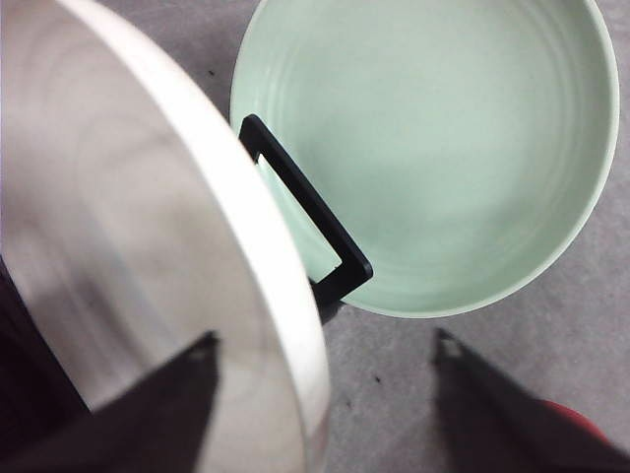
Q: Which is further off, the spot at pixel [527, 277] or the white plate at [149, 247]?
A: the spot at pixel [527, 277]
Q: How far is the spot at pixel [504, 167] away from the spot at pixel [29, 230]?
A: Approximately 235 mm.
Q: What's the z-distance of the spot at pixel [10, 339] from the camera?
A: It's 236 mm away.
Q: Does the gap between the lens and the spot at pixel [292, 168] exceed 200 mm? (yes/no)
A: Yes.
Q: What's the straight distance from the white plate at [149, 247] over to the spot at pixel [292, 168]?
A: They're about 88 mm apart.
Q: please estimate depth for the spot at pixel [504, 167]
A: Approximately 229 mm.
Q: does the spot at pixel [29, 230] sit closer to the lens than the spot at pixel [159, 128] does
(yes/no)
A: No.
